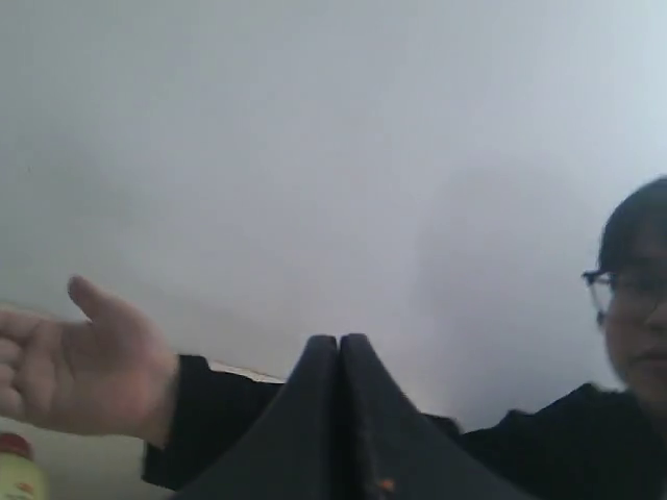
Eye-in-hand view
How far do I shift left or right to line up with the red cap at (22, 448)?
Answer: Left by 0.211 m.
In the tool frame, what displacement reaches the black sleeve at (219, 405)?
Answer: Left by 0.082 m / down by 0.181 m / forward by 0.212 m.
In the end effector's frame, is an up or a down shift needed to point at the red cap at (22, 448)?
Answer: Down.
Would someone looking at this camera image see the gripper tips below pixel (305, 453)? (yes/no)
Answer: No.
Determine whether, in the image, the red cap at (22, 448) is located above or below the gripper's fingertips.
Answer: Below.
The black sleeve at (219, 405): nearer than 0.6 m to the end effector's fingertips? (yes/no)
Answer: Yes.
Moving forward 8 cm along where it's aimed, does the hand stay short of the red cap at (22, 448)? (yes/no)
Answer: Yes.
